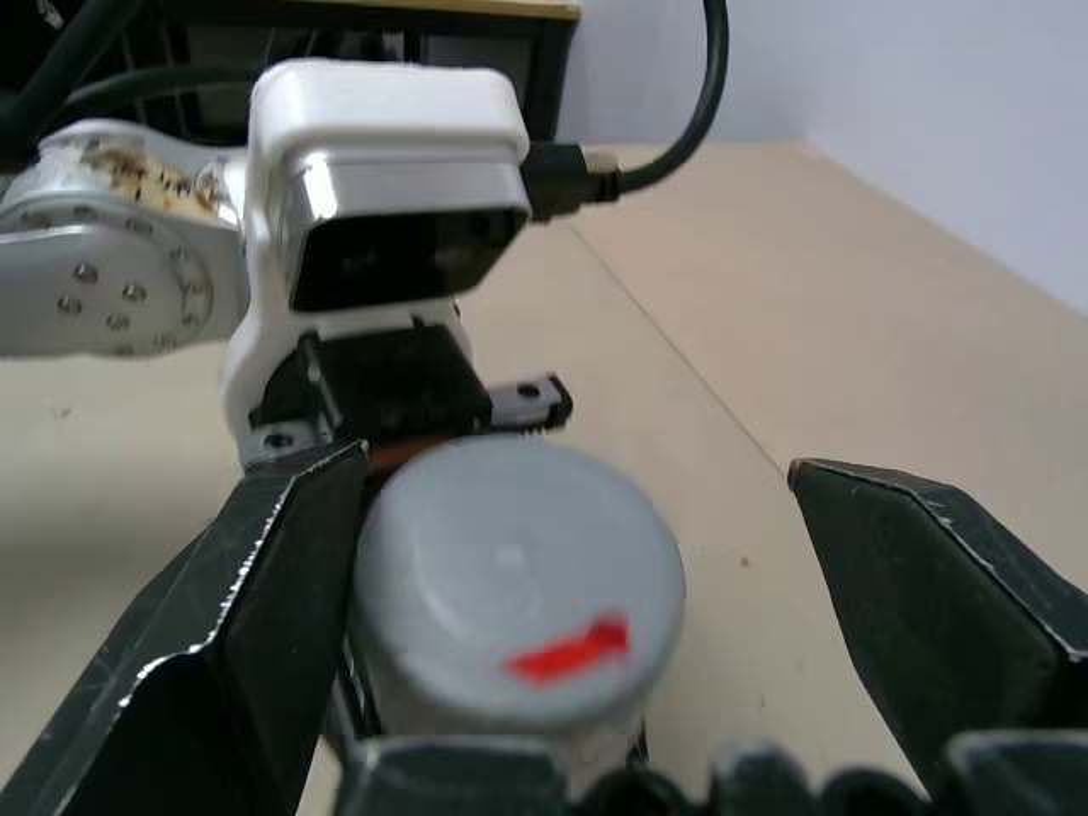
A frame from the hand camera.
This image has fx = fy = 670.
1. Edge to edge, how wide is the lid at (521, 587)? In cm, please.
4.6 centimeters
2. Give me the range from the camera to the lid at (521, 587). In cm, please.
8.8 centimeters
